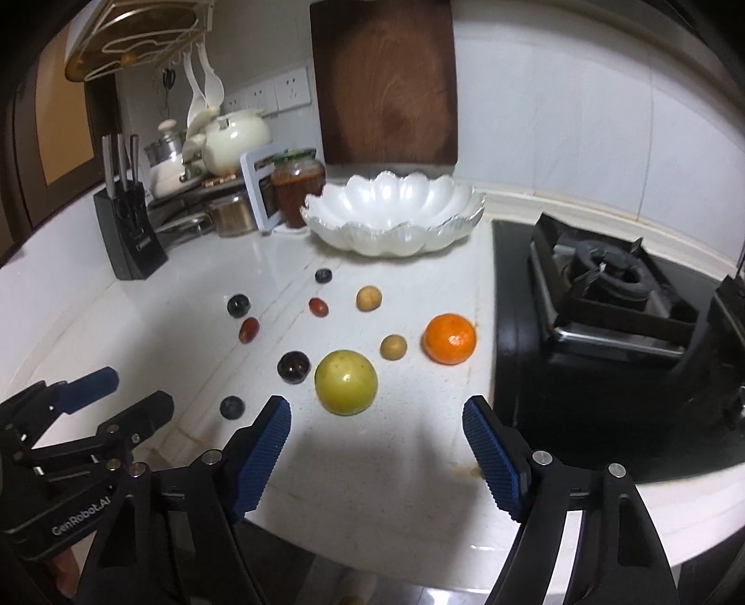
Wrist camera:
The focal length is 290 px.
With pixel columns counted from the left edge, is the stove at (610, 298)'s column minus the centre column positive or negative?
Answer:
positive
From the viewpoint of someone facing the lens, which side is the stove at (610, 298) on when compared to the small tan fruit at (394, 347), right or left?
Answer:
left
